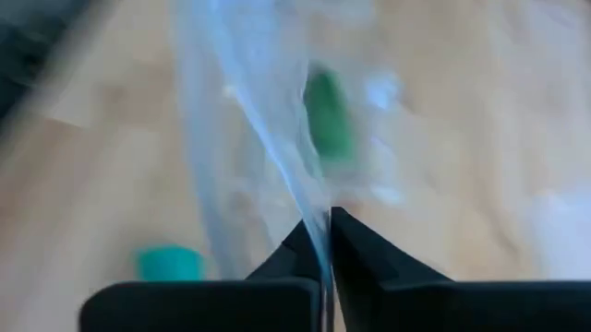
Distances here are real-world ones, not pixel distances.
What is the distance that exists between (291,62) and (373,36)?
12.6 cm

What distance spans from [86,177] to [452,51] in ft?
1.541

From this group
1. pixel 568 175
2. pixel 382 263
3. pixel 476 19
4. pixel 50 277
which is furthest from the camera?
pixel 476 19

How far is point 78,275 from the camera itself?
251mm

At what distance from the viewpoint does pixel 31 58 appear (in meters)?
0.284

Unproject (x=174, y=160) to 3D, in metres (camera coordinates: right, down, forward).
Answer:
(-0.127, -0.008, 0.301)

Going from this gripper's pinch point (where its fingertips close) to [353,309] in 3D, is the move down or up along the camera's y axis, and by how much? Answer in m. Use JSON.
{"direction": "down", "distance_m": 0.018}

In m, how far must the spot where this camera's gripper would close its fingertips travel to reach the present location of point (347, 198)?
0.206

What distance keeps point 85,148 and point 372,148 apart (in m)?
0.297

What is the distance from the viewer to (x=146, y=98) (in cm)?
32.2

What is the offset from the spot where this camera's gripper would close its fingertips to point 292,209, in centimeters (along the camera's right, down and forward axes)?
(-1.8, 2.4, 19.0)

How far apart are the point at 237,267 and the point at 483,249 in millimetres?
252

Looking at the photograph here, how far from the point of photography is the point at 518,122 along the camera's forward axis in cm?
38.3

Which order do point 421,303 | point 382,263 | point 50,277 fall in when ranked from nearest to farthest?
point 421,303, point 382,263, point 50,277

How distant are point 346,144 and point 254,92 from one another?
4.75 inches

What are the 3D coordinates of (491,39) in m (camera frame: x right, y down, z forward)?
(0.281, -0.188, 0.434)

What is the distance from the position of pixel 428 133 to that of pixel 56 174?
394 millimetres

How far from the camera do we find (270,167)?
12.29 inches

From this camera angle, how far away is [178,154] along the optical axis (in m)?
0.304

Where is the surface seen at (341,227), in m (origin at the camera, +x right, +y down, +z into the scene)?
(0.012, 0.017, 0.087)

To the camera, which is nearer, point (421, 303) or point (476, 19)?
point (421, 303)

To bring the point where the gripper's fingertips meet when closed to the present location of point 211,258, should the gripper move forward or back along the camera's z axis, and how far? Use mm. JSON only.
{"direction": "forward", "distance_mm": 162}

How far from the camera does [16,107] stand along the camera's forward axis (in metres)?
0.296

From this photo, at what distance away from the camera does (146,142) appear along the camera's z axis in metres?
0.303

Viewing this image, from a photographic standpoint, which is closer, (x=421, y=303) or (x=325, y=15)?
(x=421, y=303)

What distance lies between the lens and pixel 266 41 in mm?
373

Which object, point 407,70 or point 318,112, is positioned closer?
point 318,112
